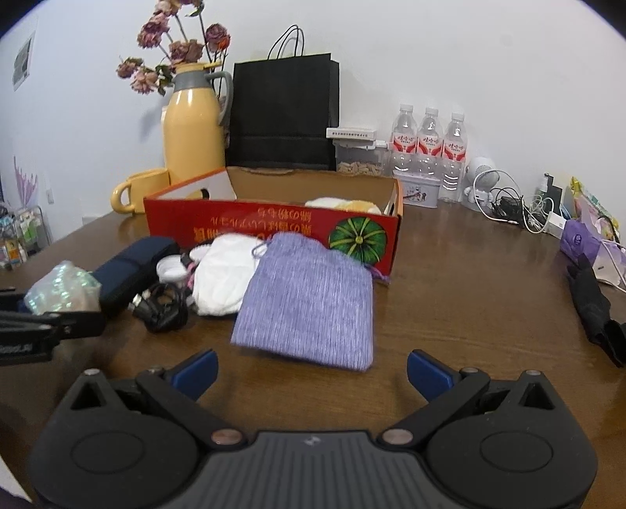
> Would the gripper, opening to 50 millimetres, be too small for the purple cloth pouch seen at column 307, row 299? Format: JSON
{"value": true}
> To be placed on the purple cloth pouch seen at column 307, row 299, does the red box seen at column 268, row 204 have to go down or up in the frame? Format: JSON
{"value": "down"}
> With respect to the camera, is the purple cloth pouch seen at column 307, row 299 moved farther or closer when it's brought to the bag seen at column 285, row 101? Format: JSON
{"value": "farther"}
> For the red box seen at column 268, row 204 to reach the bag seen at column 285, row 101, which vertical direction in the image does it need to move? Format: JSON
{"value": "up"}
